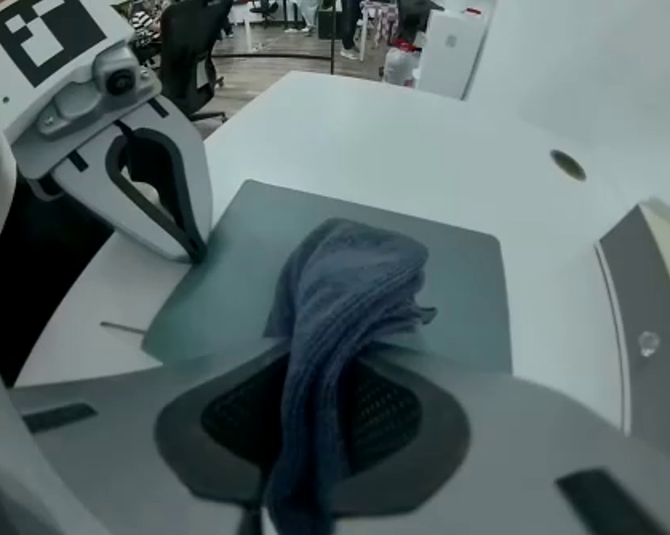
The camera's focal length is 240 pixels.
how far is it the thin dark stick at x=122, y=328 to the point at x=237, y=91 237.6 centimetres
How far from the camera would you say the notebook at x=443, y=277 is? 16.0 centimetres
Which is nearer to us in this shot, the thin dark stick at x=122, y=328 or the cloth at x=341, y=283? The cloth
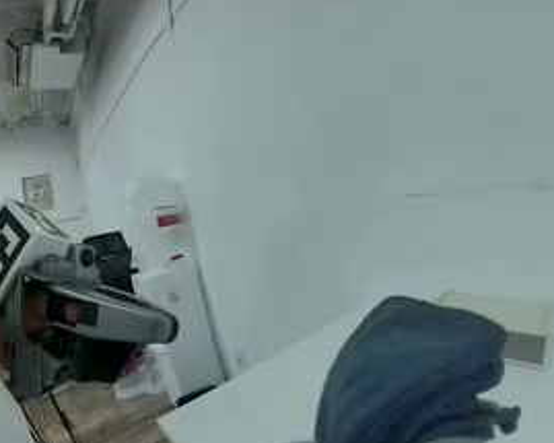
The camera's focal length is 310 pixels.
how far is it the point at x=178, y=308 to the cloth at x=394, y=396 158.6 centimetres
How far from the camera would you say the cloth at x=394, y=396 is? 7.6 centimetres
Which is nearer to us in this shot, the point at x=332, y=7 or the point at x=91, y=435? The point at x=332, y=7
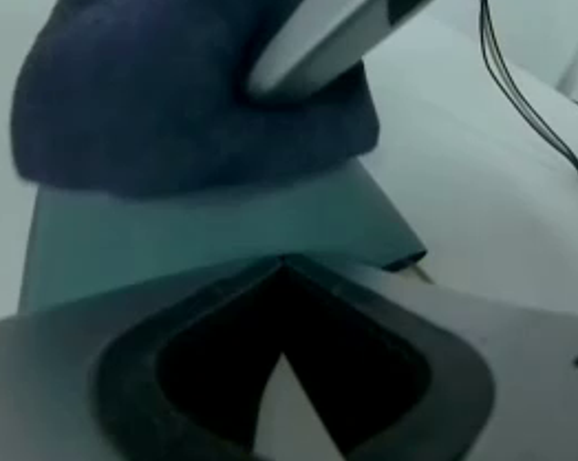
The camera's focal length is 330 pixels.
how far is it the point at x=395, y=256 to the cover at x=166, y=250 8.5 centimetres
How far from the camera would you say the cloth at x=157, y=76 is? 9.1 centimetres
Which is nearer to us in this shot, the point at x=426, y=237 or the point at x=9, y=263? The point at x=9, y=263
